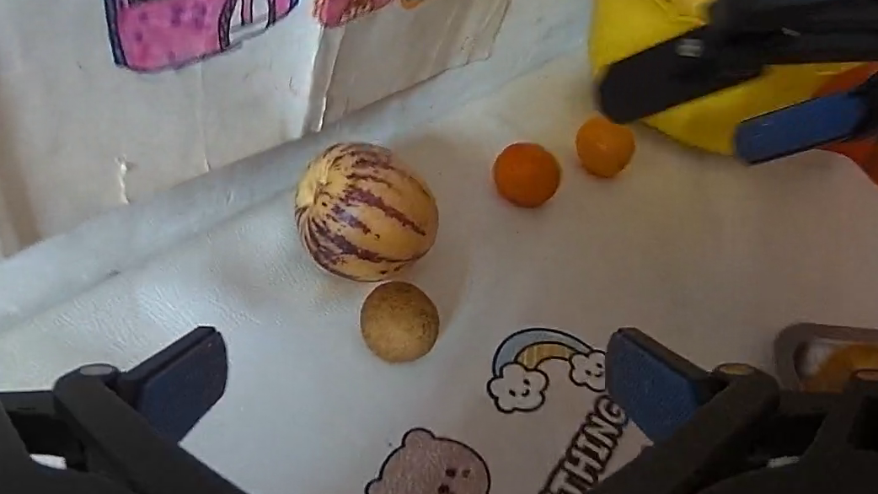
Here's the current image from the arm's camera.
Question: Before I do anything, I need to know how wide the striped melon is.
[A] 5 centimeters
[B] 9 centimeters
Answer: A

Question: How far from the camera would you say the small tan round fruit seen at (398,319) is?
[A] 20 centimeters
[B] 12 centimeters
Answer: A

Question: Could a parallel gripper set to 5 centimeters close around the small tan round fruit seen at (398,319)?
[A] Yes
[B] No
Answer: A

